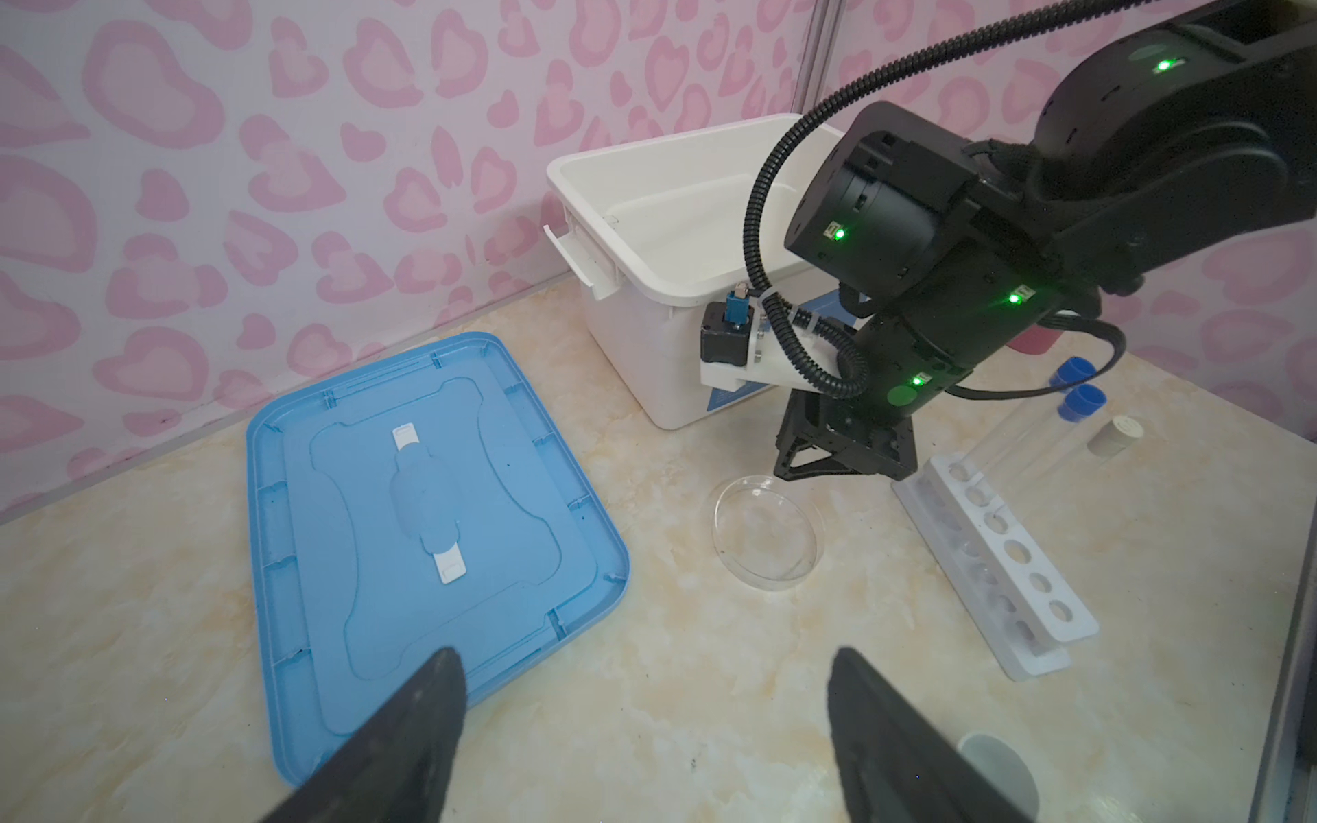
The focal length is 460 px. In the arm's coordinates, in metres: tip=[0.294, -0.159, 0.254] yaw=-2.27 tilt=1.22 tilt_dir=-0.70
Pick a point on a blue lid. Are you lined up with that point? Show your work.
Blue lid: pixel (432, 527)
Spot straight below the gripper: (626, 805)
Gap right in the picture ≈ -0.162 m
Gap up in the picture ≈ 0.168 m
Picture right, in the arm's axes = (cos(yaw), sin(yaw)) = (cos(-2.27), sin(-2.27)) = (-0.644, -0.765)
Picture up, in the arm's axes = (-sin(yaw), cos(yaw)) = (0.765, -0.644)
Move = gap right * picture right + gap up * picture up = -0.162 * (-0.644, -0.765) + 0.168 * (0.765, -0.644) = (0.233, 0.016) m
Goal = tip + move = (0.294, -0.159) + (0.233, 0.016) = (0.527, -0.143) m
Distance to move = sqrt(0.233^2 + 0.016^2) = 0.234 m
Lined up (within 0.02 m)? 0.234 >= 0.02, so no
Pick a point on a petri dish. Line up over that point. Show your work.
Petri dish: pixel (765, 516)
Spot straight below the gripper: (626, 805)
Gap right in the picture ≈ 0.118 m
Gap up in the picture ≈ 0.184 m
Picture right, in the arm's axes = (cos(yaw), sin(yaw)) = (cos(-2.27), sin(-2.27)) = (-0.644, -0.765)
Picture up, in the arm's axes = (-sin(yaw), cos(yaw)) = (0.765, -0.644)
Move = gap right * picture right + gap up * picture up = 0.118 * (-0.644, -0.765) + 0.184 * (0.765, -0.644) = (0.065, -0.209) m
Goal = tip + move = (0.294, -0.159) + (0.065, -0.209) = (0.359, -0.368) m
Distance to move = sqrt(0.065^2 + (-0.209)^2) = 0.219 m
Lined up to begin with (within 0.02 m)? 0.219 >= 0.02, so no
